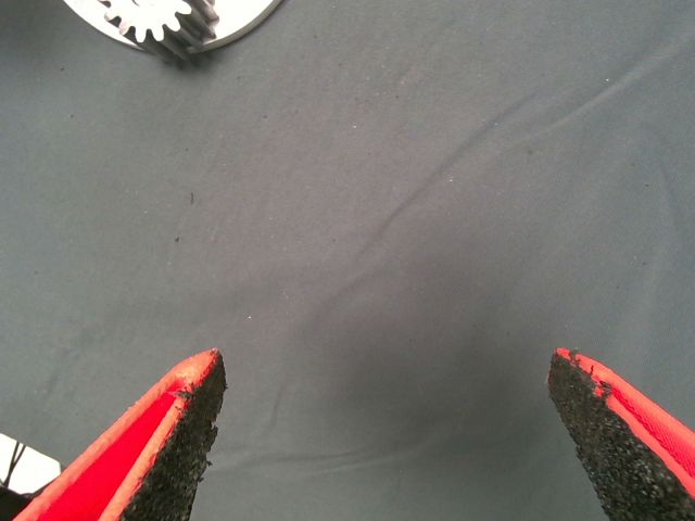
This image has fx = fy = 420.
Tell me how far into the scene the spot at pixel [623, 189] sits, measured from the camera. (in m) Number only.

0.202

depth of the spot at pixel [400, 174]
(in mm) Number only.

206

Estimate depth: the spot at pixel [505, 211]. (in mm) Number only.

206

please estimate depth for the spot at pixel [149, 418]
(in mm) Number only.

70

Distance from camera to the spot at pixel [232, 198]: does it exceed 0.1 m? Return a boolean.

true

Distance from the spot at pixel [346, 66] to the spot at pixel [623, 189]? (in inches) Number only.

5.8

